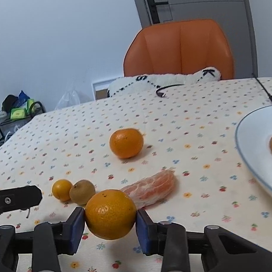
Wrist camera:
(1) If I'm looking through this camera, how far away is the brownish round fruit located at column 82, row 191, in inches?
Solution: 8.9
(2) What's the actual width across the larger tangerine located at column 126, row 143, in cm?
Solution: 4.3
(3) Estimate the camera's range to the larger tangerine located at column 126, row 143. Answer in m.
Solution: 0.269
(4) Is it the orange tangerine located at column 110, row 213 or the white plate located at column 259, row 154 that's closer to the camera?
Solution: orange tangerine
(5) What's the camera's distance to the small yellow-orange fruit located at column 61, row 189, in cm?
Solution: 24.0
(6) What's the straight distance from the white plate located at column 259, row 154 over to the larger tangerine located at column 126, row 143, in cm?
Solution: 15.9
